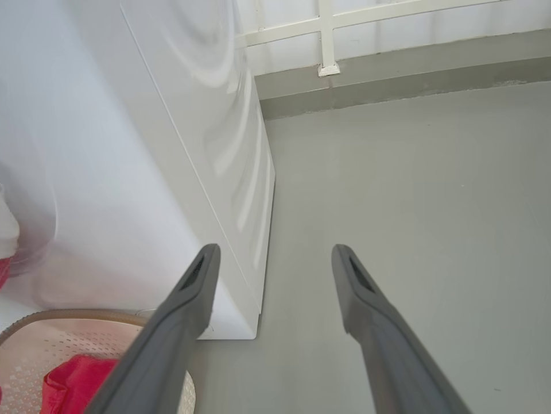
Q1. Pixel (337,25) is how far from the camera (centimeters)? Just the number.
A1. 87.2

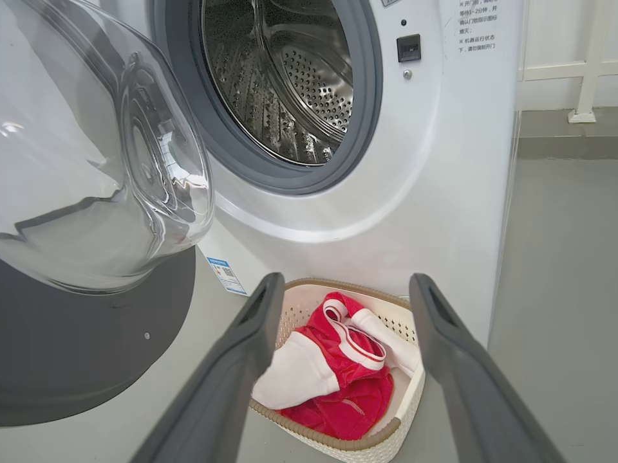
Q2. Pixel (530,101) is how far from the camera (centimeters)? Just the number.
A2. 96.0

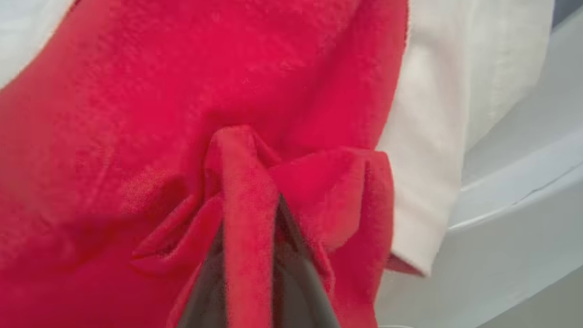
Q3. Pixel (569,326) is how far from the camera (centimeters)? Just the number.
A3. 52.1

